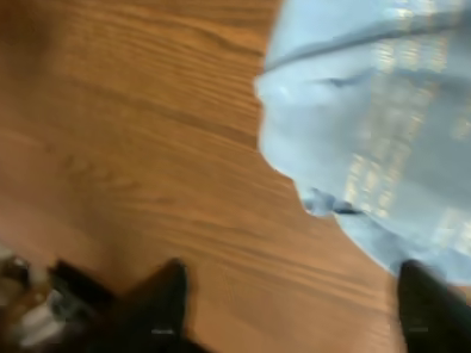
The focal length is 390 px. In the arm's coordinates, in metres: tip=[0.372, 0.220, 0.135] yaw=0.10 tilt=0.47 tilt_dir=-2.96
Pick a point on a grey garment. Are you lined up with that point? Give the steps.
Grey garment: pixel (465, 84)
Spot straight below the gripper: (410, 98)
Error right in the image ≈ 0.025 m
Error up in the image ≈ 0.012 m
Image right, in the arm's axes = (cos(yaw), sin(yaw)) = (cos(0.10), sin(0.10)) = (0.995, 0.100)
Image up, in the arm's axes = (-sin(yaw), cos(yaw)) = (-0.100, 0.995)
Move = error right · image right + error up · image up = 0.025 · (0.995, 0.100) + 0.012 · (-0.100, 0.995) = (0.024, 0.014) m
New position = tip + move = (0.372, 0.220) + (0.024, 0.014) = (0.396, 0.234) m
Distance to move = √(0.024² + 0.014²) = 0.028 m
Lined up (within 0.02 m)? 0.028 ≥ 0.02, so no
